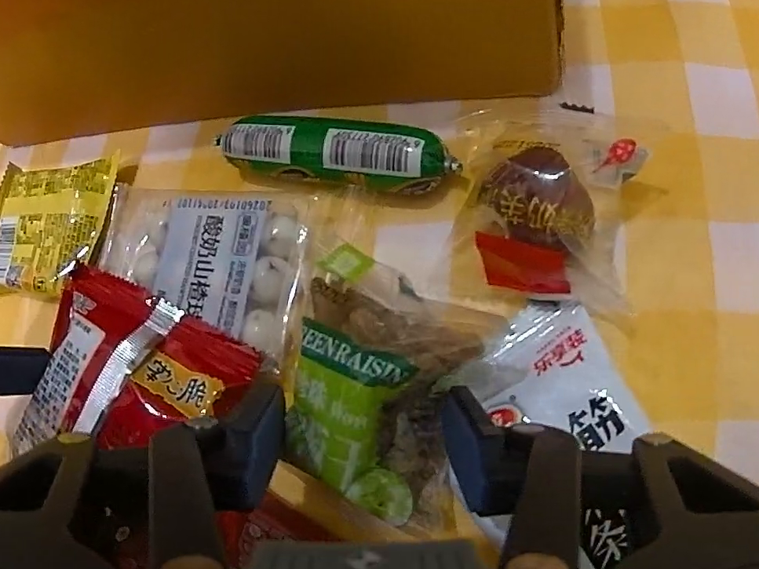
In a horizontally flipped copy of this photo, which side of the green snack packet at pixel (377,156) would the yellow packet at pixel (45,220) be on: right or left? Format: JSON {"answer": "right"}
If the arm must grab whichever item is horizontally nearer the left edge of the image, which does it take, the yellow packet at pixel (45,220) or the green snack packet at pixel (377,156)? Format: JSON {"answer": "the yellow packet"}
